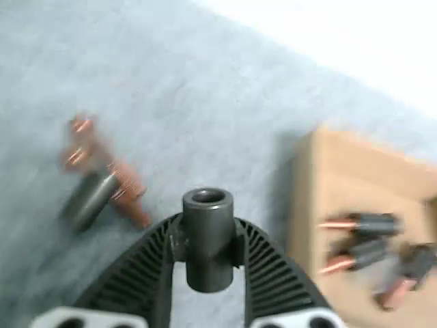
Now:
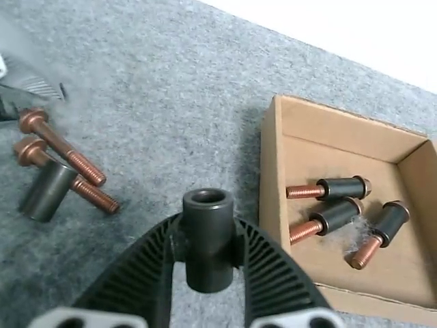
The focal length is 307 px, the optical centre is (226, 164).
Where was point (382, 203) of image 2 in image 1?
[412, 244]
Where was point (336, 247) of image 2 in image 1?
[365, 286]
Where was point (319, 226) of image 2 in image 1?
[348, 262]
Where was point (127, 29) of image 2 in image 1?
[173, 45]
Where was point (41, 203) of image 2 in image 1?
[83, 213]
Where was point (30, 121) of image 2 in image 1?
[77, 131]
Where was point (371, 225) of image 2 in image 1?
[400, 267]
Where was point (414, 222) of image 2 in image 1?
out of view
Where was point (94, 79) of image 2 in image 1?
[140, 93]
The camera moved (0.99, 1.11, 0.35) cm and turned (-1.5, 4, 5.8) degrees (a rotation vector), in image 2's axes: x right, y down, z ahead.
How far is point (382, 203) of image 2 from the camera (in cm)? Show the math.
Match in image 1: (412, 244)
Lens distortion: small
Corrected for the turn = (412, 244) rotated by (1.5, -4, -5.8) degrees = (389, 215)
Parallax in y = 215 - 203 = 12 px
Pixels from centre = 215 - 164 = 51 px
Depth = (focal length * move down - pixels from centre * move ahead) / parallax = (307 * 1.11 - 51 * 0.35) / 12 = (340.77 - 17.85) / 12 = 322.92 / 12 = 26.9 cm
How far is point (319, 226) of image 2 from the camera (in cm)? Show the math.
Match in image 1: (348, 262)
Lens distortion: small
Corrected for the turn = (348, 262) rotated by (1.5, -4, -5.8) degrees = (332, 240)
Parallax in y = 240 - 226 = 14 px
Pixels from centre = 240 - 164 = 76 px
Depth = (focal length * move down - pixels from centre * move ahead) / parallax = (307 * 1.11 - 76 * 0.35) / 14 = (340.77 - 26.6) / 14 = 314.17 / 14 = 22.4 cm
